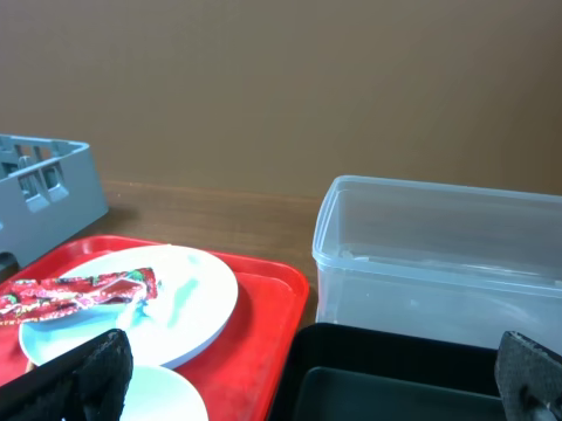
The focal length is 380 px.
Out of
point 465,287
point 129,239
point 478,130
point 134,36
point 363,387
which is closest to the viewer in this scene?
point 465,287

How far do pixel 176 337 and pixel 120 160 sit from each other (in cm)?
44.0

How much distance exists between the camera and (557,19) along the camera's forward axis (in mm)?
453

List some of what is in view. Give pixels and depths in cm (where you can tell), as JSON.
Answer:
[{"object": "clear tub", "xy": [471, 263]}, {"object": "black tray", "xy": [393, 353], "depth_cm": 29.8}]

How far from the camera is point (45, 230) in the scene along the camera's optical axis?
48.1 centimetres

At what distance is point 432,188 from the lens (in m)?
0.41

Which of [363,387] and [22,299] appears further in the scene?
[22,299]

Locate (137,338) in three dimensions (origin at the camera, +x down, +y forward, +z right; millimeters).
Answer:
(113, 347, -126)

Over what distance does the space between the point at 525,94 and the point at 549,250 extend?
0.23m

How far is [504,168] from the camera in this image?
0.55 m

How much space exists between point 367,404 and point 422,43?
455 millimetres

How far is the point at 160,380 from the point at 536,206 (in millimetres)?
395

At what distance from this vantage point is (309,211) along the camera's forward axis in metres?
0.59

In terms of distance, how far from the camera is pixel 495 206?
398 mm

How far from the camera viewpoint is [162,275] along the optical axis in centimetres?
42.6

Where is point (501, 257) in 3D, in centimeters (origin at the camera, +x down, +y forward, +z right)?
(5.5, 42.2, 25.8)

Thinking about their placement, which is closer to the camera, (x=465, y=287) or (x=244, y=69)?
(x=465, y=287)

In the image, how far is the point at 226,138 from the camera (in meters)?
0.63
